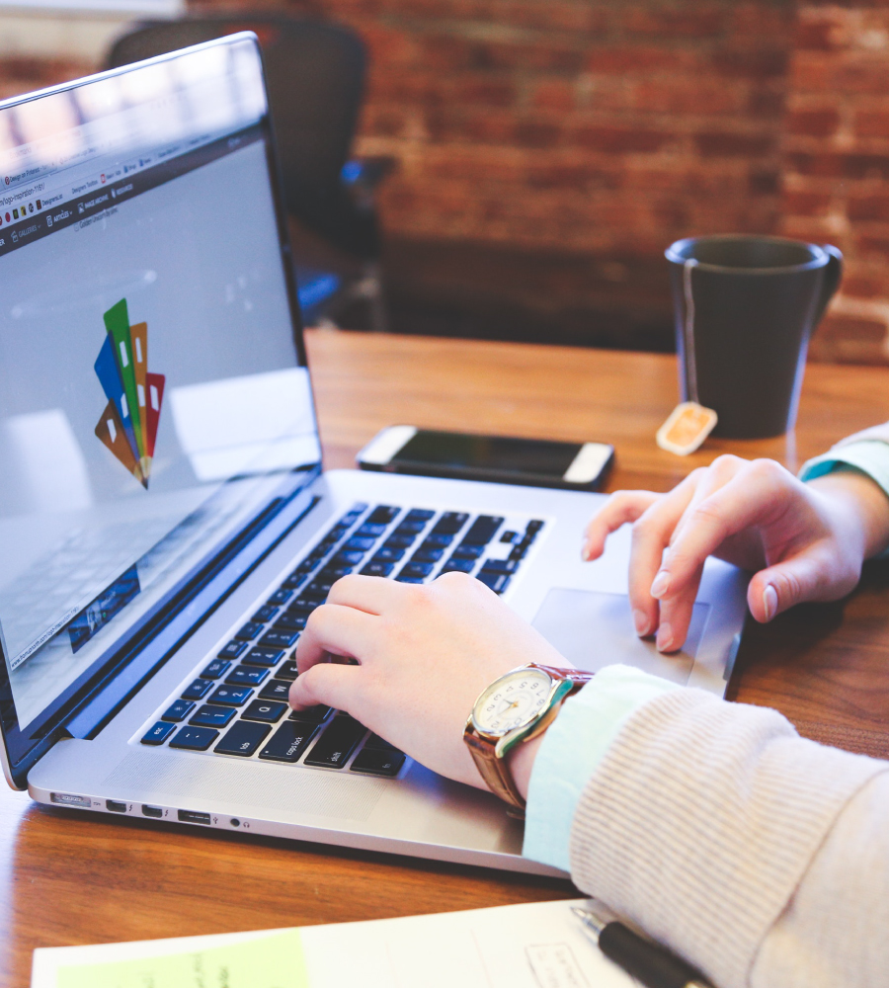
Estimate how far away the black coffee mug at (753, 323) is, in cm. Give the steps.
Edges: (753, 235), (753, 438)
Physical span across the view ≈ 17.3 cm
Span in pixels = 438 − 235 = 203 px
Focal length ≈ 1010 px
Distance from the camera = focal length × physical span / span in pixels = 1010 × 17.3 / 203 = 86.1 cm
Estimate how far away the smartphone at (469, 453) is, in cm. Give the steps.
Edges: (361, 448), (607, 471)
Physical span across the view ≈ 21.0 cm
Span in pixels = √((607 − 361)² + (471 − 448)²) = 247 px
Distance from the camera = focal length × physical span / span in pixels = 1010 × 21.0 / 247 = 85.9 cm
